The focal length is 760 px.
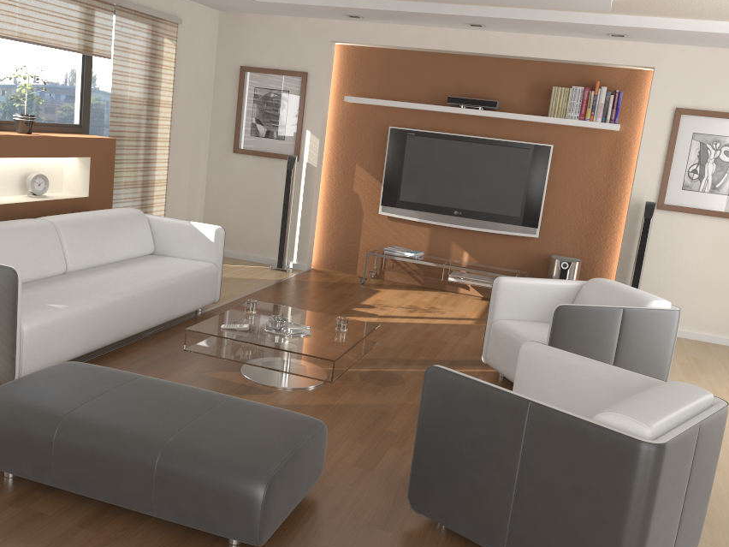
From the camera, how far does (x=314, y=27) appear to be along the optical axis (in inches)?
293

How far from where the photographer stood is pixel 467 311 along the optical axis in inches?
272

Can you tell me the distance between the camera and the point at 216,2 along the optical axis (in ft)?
23.3

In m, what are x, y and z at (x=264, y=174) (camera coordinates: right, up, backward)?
(-1.03, 1.03, -7.83)

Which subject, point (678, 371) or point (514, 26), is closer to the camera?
point (678, 371)

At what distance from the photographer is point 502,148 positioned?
7.27 metres

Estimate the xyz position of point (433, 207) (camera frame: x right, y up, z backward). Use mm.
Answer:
(681, 653, -7539)

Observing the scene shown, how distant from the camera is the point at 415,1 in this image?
633 cm

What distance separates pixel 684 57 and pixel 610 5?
1765 mm

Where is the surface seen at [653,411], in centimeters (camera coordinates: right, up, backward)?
(97, -46, -258)

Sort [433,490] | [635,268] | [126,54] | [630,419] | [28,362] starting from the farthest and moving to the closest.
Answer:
[635,268] → [126,54] → [28,362] → [433,490] → [630,419]

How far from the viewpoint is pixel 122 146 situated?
21.2ft

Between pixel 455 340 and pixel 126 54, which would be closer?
pixel 455 340

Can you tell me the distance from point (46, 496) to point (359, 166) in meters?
5.41

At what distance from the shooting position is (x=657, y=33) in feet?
20.1

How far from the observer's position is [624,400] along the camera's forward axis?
269cm

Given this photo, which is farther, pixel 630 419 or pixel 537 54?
pixel 537 54

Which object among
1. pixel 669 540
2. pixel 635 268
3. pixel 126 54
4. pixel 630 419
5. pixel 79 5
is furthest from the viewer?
pixel 635 268

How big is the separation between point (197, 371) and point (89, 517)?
5.60 feet

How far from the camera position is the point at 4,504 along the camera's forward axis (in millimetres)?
2796

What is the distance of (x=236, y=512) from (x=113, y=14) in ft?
15.7

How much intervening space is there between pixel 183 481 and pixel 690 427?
5.74ft

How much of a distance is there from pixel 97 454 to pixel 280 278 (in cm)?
462
